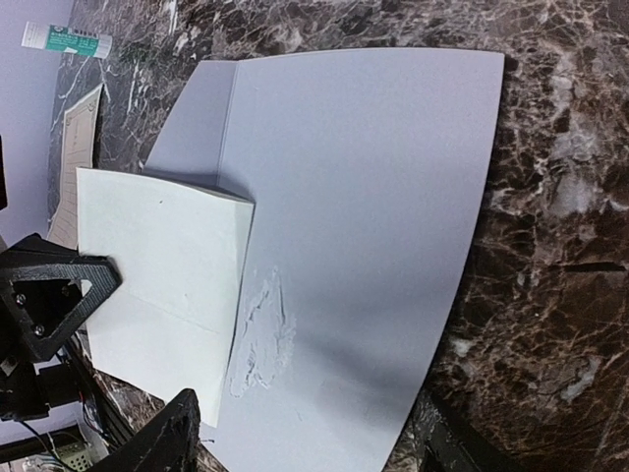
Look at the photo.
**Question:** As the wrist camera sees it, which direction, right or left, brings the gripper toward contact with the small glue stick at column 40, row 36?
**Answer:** left

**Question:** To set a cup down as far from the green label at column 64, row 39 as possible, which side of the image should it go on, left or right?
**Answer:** right

